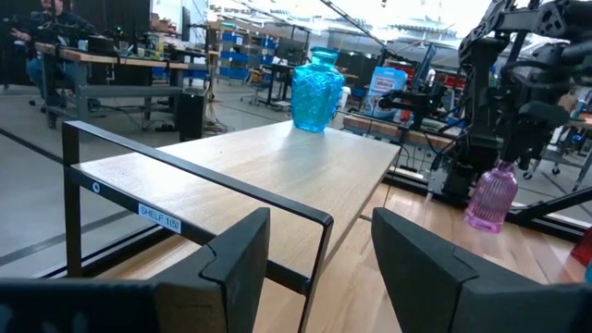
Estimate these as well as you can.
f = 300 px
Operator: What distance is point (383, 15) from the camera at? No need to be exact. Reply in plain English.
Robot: Estimated at 15 ft.
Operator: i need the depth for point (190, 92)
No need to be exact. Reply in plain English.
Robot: About 11 ft.
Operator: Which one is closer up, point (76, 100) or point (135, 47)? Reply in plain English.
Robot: Point (76, 100).
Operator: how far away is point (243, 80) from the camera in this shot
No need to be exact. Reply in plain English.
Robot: Approximately 17 ft.
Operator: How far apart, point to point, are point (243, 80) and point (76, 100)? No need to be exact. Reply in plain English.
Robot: They're about 9 ft apart.
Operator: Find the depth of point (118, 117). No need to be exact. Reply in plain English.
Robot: It's 12 ft away.
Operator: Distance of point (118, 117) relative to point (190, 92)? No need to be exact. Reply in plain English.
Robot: ~3 ft
